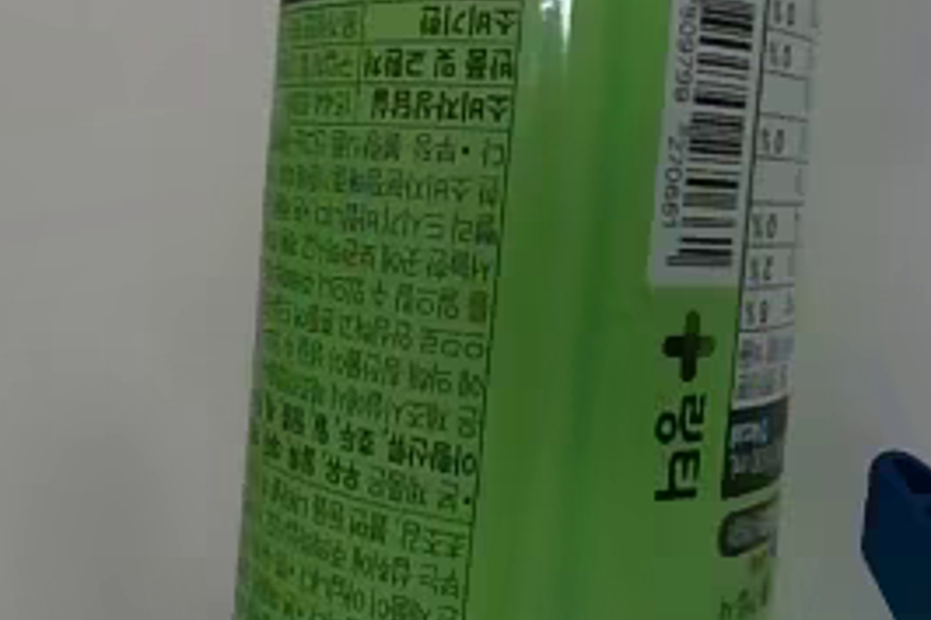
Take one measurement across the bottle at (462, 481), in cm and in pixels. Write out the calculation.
Real size ~ 6.0 cm
Edges: (246, 464), (780, 506)
Size in the image = sqrt((780 - 246)**2 + (506 - 464)**2) = 536 px
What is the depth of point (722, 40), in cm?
14.0
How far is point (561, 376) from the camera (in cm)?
13.6
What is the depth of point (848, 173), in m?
0.18
